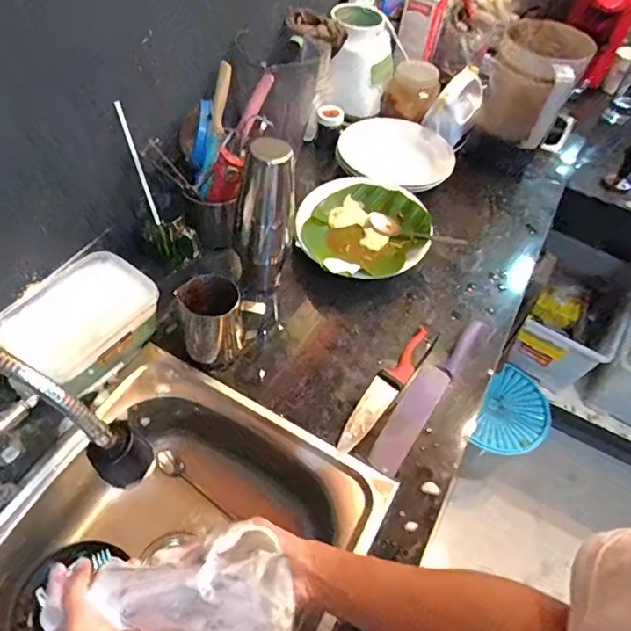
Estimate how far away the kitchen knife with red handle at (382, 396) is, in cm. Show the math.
Endpoints: (429, 328), (338, 450)
Actual span ≈ 21.6 cm
Apparent span = sqrt((429 - 338)^2 + (450 - 328)^2) = 152 px
Focal length ≈ 500 px
Distance = focal length * actual span / apparent span = 500 * 21.6 / 152 = 71.1 cm
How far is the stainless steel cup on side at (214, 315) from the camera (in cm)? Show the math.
Endpoints: (217, 274), (217, 366)
Actual span ≈ 13.0 cm
Apparent span = 366 - 274 = 92 px
Distance = focal length * actual span / apparent span = 500 * 13.0 / 92 = 70.7 cm
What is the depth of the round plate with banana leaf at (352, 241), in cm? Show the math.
Endpoints: (295, 226), (433, 226)
Actual span ≈ 24.1 cm
Apparent span = 433 - 295 = 138 px
Distance = focal length * actual span / apparent span = 500 * 24.1 / 138 = 87.3 cm
